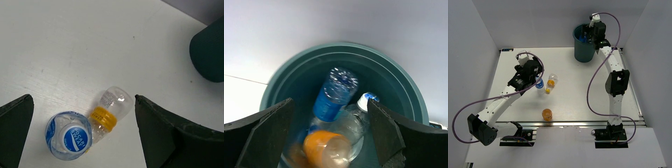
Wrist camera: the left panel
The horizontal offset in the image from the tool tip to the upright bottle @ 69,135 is 0.6 in to the left.
